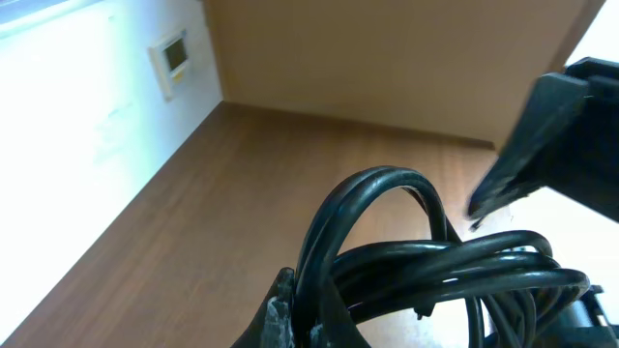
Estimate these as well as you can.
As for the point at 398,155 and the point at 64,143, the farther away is the point at 398,155.
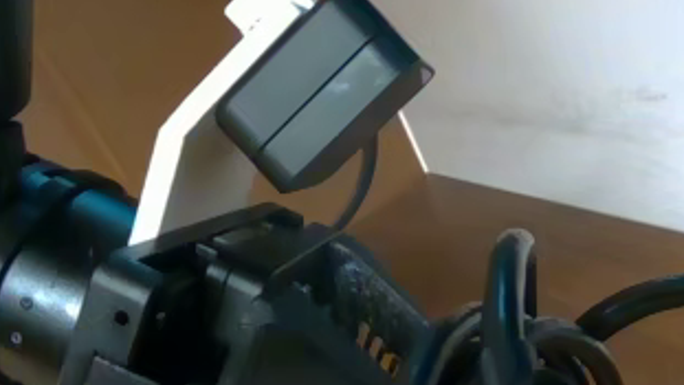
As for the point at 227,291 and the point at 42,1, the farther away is the point at 42,1.
